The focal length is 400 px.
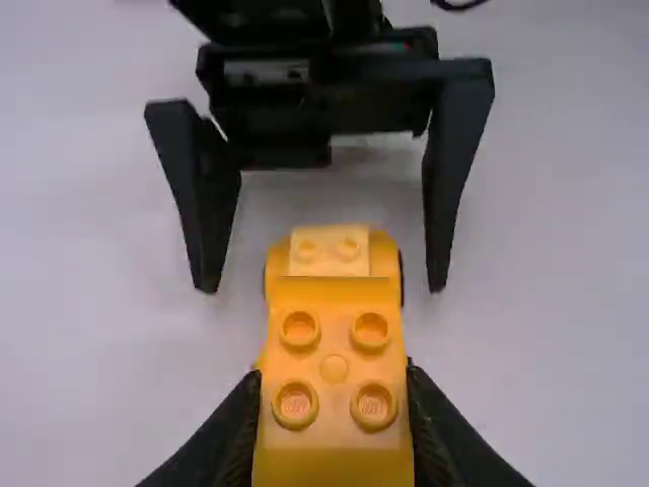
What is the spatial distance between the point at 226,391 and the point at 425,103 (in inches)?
5.89

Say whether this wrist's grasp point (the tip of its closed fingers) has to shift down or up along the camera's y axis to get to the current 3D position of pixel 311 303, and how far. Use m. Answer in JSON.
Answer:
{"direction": "up", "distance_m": 0.020}

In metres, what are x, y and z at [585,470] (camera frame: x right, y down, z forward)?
(0.092, 0.081, 0.143)

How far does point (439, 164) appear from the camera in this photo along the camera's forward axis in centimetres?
15.2

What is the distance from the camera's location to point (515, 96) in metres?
0.255

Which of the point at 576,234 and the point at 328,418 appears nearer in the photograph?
the point at 328,418

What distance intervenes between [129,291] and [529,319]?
19.4cm

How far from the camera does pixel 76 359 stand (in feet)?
0.603

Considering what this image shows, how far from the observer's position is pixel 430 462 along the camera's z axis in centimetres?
6.8

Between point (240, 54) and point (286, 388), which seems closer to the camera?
point (286, 388)

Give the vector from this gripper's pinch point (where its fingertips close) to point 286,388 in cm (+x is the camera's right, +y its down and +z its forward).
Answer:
(-1.1, -0.4, -1.0)

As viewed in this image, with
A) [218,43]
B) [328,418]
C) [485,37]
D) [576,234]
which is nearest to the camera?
[328,418]

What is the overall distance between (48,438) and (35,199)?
150 millimetres

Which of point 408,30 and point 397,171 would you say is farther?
point 397,171

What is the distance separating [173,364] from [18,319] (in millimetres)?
91

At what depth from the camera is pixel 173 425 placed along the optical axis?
0.538 feet

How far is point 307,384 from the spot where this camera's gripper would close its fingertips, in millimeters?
13

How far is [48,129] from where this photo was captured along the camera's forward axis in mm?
281

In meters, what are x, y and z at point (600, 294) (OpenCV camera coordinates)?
(0.122, 0.022, 0.178)

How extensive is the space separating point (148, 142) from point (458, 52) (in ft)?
0.747

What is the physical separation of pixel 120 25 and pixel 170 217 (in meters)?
0.244

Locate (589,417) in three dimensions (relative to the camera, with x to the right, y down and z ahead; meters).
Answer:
(0.099, 0.066, 0.152)

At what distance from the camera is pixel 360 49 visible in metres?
0.159

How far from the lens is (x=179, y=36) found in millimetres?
333

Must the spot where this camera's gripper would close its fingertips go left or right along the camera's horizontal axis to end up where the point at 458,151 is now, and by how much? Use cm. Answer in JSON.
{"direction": "right", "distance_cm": 4.7}

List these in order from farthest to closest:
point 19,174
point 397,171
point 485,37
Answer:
1. point 485,37
2. point 19,174
3. point 397,171

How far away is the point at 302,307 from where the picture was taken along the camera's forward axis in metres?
0.096
